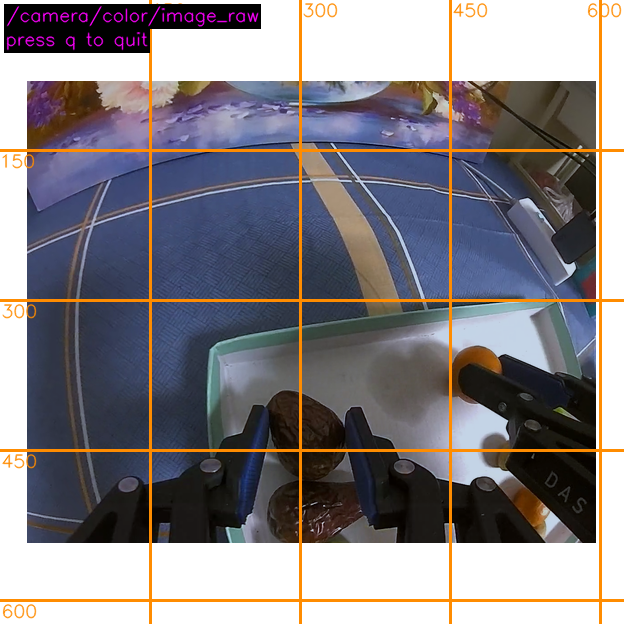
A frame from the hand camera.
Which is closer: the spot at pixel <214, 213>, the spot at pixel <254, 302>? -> the spot at pixel <254, 302>
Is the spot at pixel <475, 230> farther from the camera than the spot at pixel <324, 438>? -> yes
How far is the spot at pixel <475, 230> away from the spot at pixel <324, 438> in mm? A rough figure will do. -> approximately 252 mm
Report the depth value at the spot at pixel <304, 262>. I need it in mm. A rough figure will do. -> approximately 180 mm
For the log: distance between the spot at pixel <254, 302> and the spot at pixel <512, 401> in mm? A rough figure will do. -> approximately 150 mm
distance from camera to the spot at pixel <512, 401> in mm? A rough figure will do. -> approximately 100 mm
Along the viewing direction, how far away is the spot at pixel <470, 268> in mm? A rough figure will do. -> approximately 211 mm
